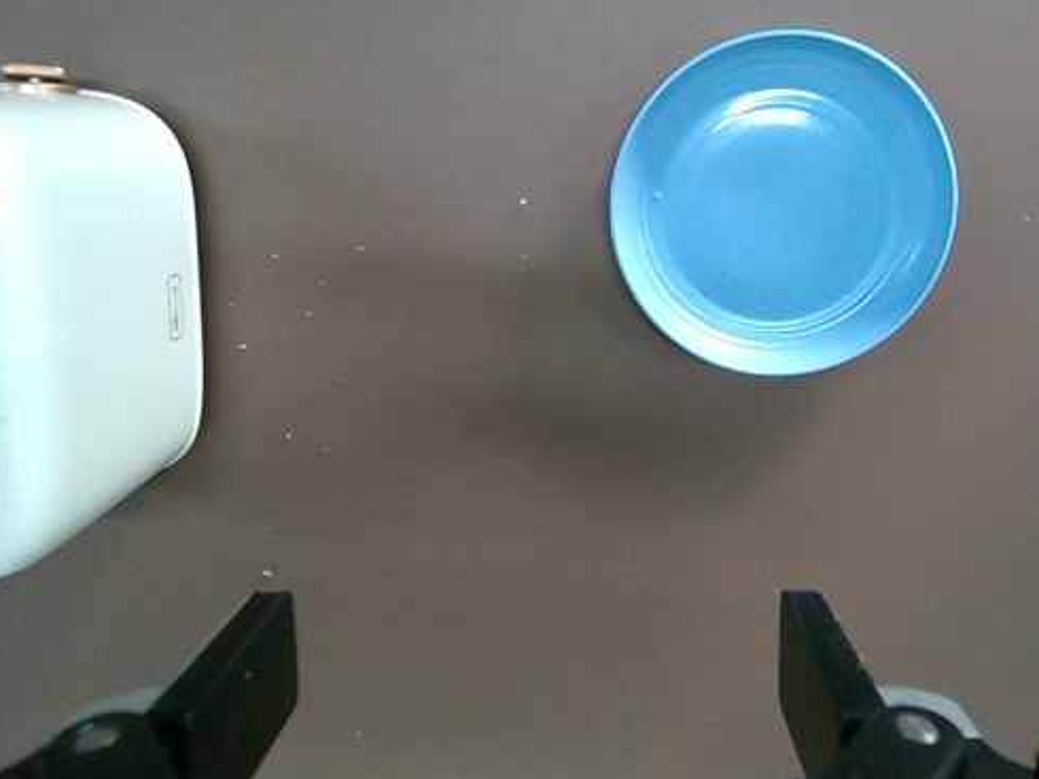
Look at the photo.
**Question:** Can I get the width of the blue plate at (785, 194)? Tell me briefly.
**Answer:** Just about 196 mm.

**Question:** How far is the blue plate at (785, 194) from me, looking through this camera? Tell me briefly.
**Answer:** Maybe 484 mm.

**Question:** How far is the white toaster at (56, 336) located from the blue plate at (785, 194)? Tell me briefly.
**Answer:** I'd say 381 mm.

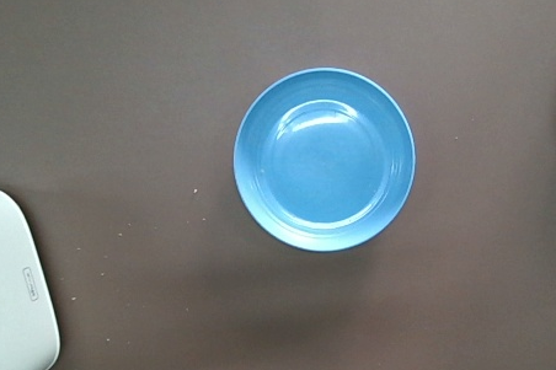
**Question:** How far is the blue plate at (322, 145) from me, looking through this camera? Tell me briefly.
**Answer:** Maybe 534 mm.

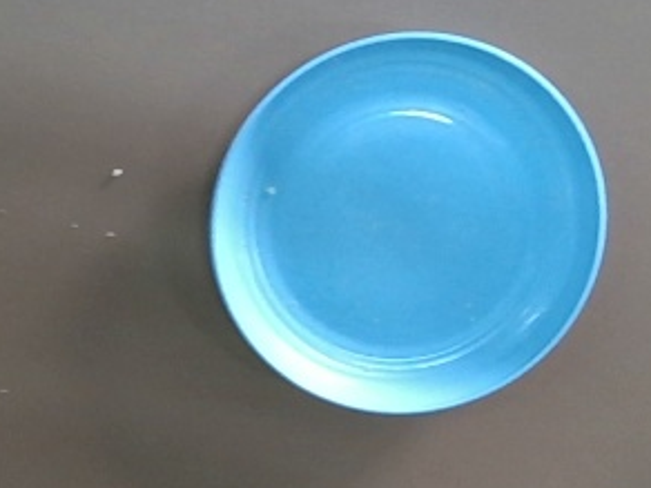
**Question:** How far is the blue plate at (409, 221) from me, looking through this camera? Tell me briefly.
**Answer:** Maybe 451 mm.

